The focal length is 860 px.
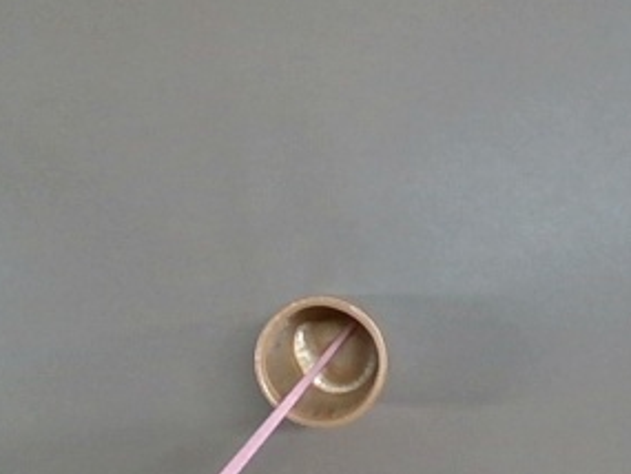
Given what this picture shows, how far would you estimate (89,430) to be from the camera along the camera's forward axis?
2.185 ft

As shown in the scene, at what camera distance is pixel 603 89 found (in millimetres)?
630

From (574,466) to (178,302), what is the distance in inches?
12.76

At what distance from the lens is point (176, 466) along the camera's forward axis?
0.656 meters

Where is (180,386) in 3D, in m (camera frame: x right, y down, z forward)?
(-0.101, 0.114, 0.659)

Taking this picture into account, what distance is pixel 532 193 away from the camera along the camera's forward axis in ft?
2.075

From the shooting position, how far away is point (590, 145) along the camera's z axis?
0.629 meters

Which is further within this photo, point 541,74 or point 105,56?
point 105,56

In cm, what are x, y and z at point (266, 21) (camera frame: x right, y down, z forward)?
(-3.4, -16.0, 66.6)

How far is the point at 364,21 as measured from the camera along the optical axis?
2.153 ft

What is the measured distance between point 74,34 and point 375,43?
8.94 inches

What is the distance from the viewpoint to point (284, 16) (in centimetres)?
66.4

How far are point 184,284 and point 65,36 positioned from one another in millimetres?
207

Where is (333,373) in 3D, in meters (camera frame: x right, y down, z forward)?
(0.014, 0.100, 0.624)

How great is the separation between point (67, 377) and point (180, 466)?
0.109 meters

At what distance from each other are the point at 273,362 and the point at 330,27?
25.4 centimetres

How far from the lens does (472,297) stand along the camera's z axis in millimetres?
634

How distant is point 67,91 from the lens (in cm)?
68.2

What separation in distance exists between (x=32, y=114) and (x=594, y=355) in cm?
46.2
